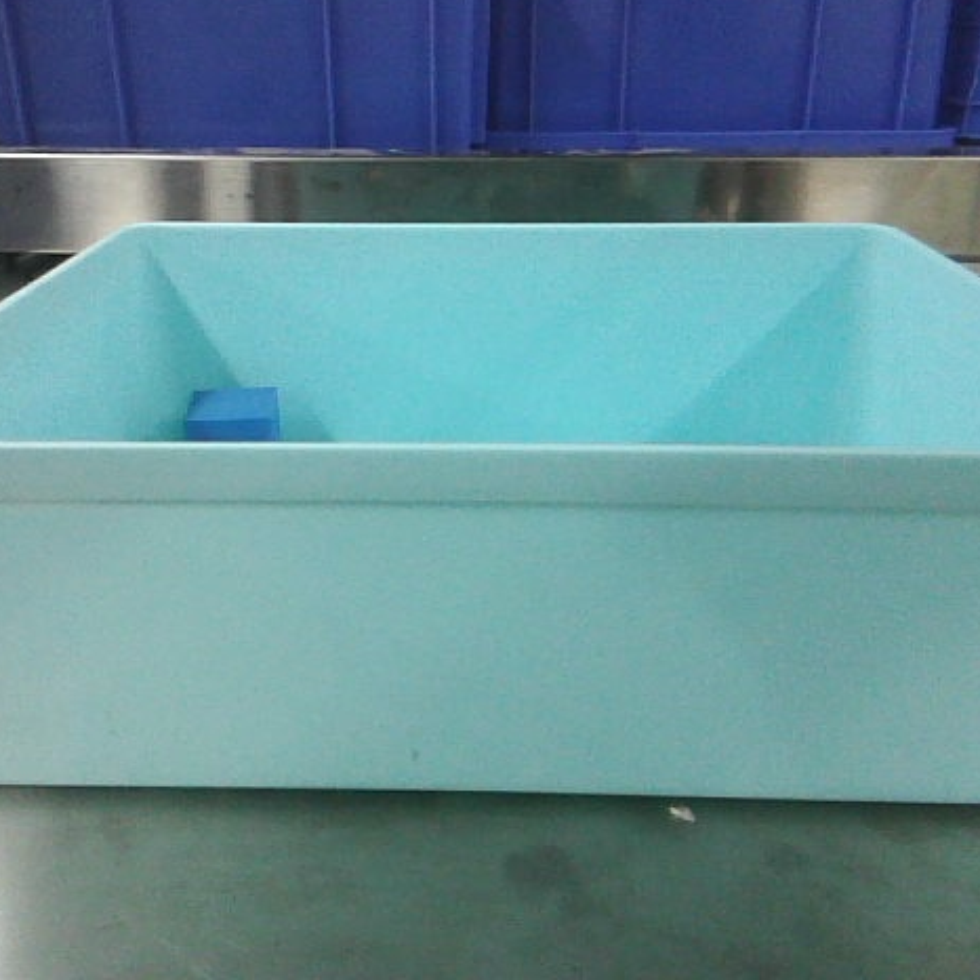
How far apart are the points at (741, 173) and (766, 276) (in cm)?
19.8
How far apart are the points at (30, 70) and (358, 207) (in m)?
0.249
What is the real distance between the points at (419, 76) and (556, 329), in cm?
30.5
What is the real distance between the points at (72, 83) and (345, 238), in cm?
35.6
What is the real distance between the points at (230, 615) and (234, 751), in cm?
4.1
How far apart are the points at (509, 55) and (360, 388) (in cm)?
41.6
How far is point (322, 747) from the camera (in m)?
0.258
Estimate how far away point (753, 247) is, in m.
0.434
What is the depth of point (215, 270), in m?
0.443
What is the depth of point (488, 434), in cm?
46.4
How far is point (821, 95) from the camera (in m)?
0.769
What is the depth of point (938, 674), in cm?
24.2
